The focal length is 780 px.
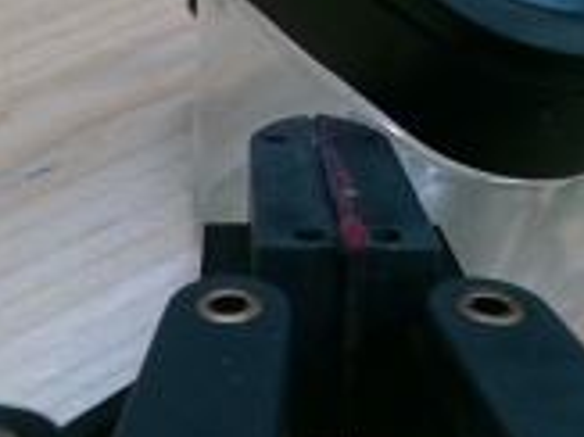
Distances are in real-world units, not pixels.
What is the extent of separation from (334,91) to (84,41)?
12.0cm

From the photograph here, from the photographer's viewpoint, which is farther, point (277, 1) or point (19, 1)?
point (19, 1)

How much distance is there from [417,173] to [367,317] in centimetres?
2.4

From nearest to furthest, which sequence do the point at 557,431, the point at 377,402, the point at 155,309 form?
the point at 557,431
the point at 377,402
the point at 155,309

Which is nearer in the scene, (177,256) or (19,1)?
(177,256)

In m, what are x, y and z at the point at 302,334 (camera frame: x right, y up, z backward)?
(0.001, -0.012, -0.082)

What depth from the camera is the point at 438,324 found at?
0.073 m

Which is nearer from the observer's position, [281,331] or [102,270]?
[281,331]

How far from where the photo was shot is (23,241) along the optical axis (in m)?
0.159

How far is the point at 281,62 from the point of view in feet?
0.369

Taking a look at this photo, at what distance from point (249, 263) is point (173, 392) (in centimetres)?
3.0

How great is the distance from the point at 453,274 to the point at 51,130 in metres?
0.122

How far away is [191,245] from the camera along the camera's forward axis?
16.4 centimetres

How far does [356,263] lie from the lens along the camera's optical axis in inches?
3.17

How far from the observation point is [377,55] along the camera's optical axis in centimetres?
9.2

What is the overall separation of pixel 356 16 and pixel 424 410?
45 mm

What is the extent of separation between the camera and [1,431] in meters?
0.059

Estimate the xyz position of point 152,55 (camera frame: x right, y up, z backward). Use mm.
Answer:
(-37, 43, -201)

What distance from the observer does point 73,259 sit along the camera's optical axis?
0.158m

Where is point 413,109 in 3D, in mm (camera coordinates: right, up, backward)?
(14, 13, -93)

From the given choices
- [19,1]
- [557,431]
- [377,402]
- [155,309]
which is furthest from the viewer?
[19,1]

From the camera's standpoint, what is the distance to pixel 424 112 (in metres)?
0.092

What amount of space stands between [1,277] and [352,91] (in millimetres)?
90
